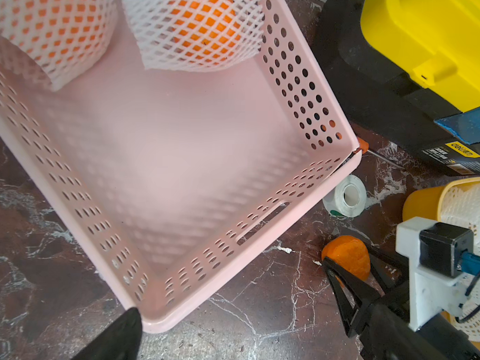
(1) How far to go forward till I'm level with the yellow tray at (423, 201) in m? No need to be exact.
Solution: About 0.23m
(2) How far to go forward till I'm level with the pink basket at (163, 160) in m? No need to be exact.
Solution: About 0.18m
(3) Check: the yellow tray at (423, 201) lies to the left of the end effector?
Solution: No
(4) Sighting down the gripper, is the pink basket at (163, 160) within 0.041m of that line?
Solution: No
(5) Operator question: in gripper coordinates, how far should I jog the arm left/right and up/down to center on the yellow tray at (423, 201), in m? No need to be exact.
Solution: 0.25m right; 0.09m down
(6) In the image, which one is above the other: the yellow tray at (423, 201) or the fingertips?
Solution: The yellow tray at (423, 201)
